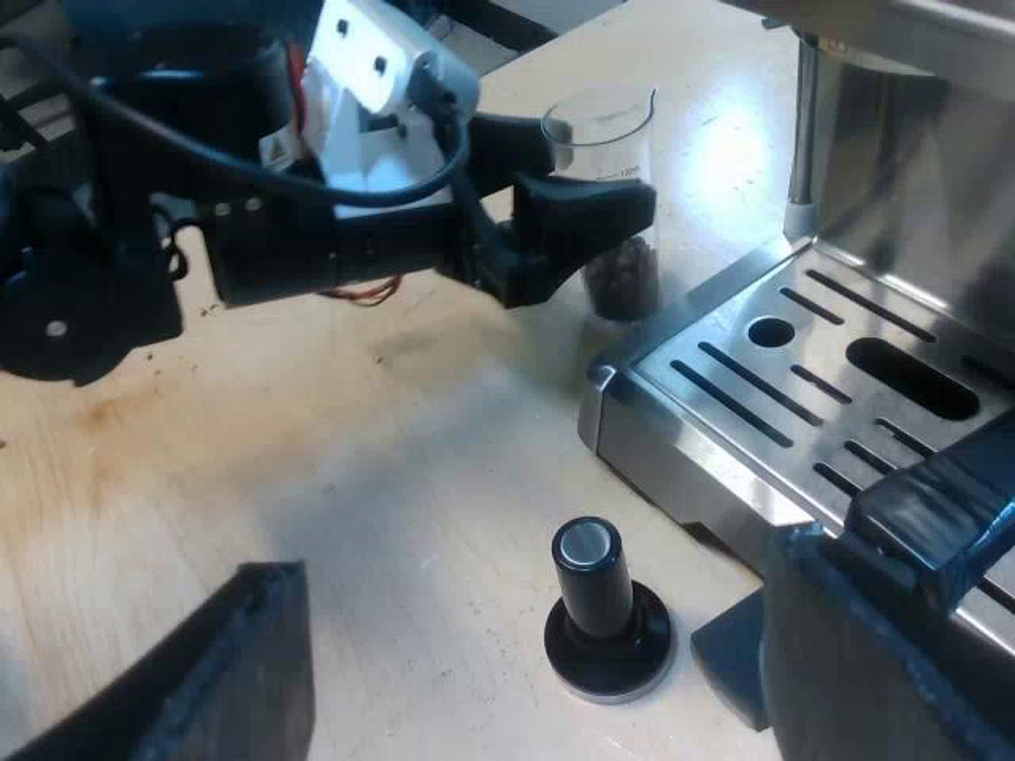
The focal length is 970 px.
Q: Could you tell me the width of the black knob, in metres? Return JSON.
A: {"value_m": 0.046}
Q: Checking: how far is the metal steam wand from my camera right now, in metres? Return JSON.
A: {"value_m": 0.388}
